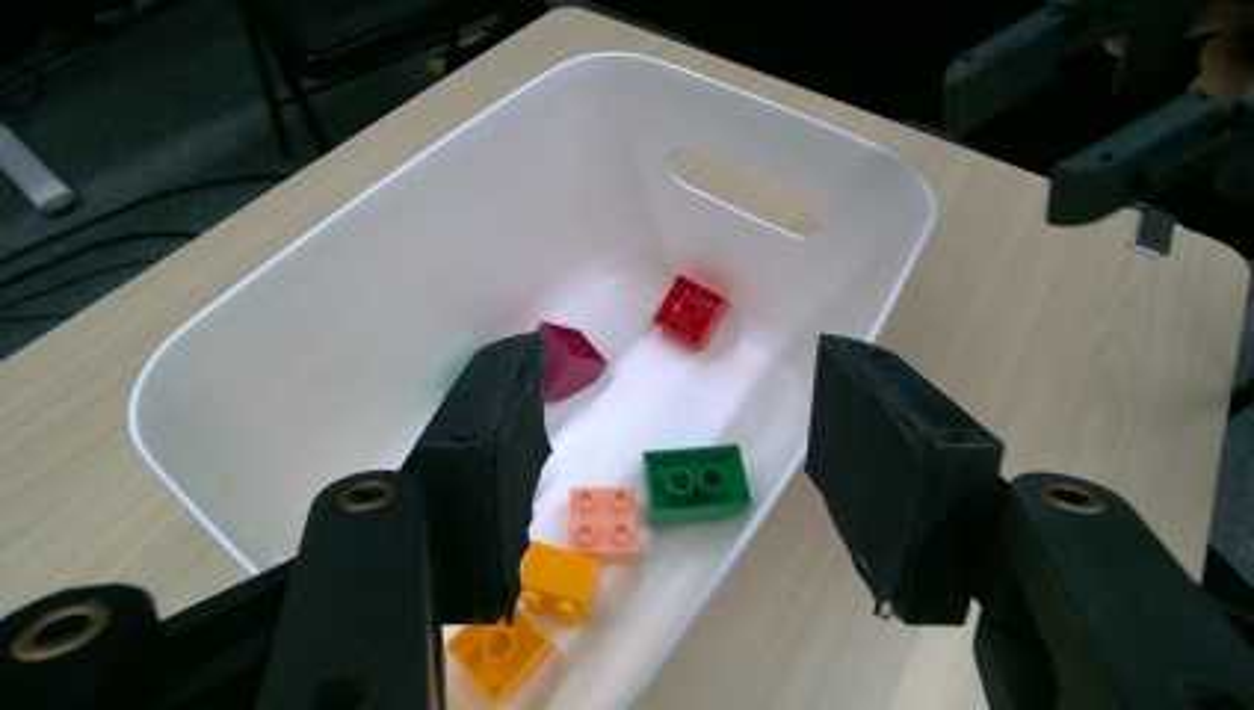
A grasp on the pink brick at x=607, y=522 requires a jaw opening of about 0.03 m.
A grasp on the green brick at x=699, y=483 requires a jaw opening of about 0.05 m.
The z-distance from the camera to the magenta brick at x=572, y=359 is 0.33 m.
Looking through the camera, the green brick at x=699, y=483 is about 0.30 m away.
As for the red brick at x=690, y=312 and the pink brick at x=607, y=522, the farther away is the red brick.
